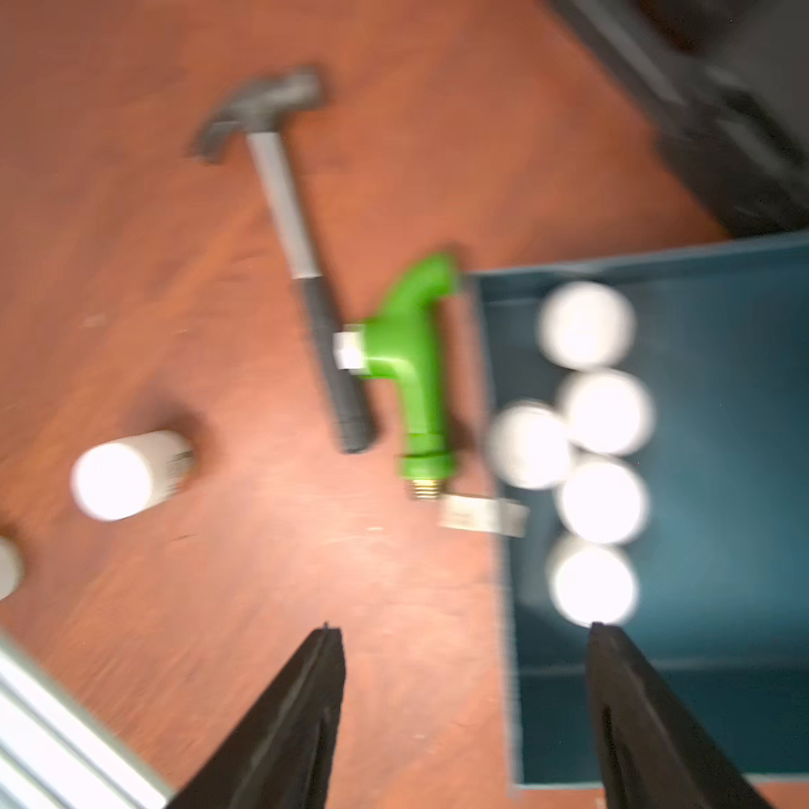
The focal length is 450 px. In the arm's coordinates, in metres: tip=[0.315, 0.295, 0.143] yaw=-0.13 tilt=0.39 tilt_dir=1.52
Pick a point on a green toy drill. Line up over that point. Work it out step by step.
Green toy drill: pixel (410, 365)
Where the gripper would land: (484, 487)
Gap right in the image ≈ -0.034 m
Gap up in the image ≈ 0.057 m
Image right, in the arm's axes = (cos(yaw), sin(yaw)) = (cos(-0.13), sin(-0.13)) = (0.992, -0.130)
Image up, in the arm's axes = (-sin(yaw), cos(yaw)) = (0.130, 0.992)
Move = gap right × image right + gap up × image up = -0.034 × (0.992, -0.130) + 0.057 × (0.130, 0.992) = (-0.026, 0.061) m
New position = tip + move = (0.315, 0.295) + (-0.026, 0.061) = (0.289, 0.356) m
Length of the move = √((-0.026)² + 0.061²) = 0.066 m
Lined up before moving (within 0.02 m)? 0.066 ≥ 0.02, so no
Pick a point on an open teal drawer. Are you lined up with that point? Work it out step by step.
Open teal drawer: pixel (787, 419)
Where the gripper would land: (484, 487)
Gap right in the image ≈ 0.144 m
Gap up in the image ≈ 0.035 m
Image right, in the arm's axes = (cos(yaw), sin(yaw)) = (cos(-0.13), sin(-0.13)) = (0.992, -0.130)
Image up, in the arm's axes = (-sin(yaw), cos(yaw)) = (0.130, 0.992)
Move = gap right × image right + gap up × image up = 0.144 × (0.992, -0.130) + 0.035 × (0.130, 0.992) = (0.147, 0.016) m
New position = tip + move = (0.315, 0.295) + (0.147, 0.016) = (0.462, 0.311) m
Length of the move = √(0.147² + 0.016²) = 0.148 m
Lined up (within 0.02 m)? 0.148 ≥ 0.02, so no
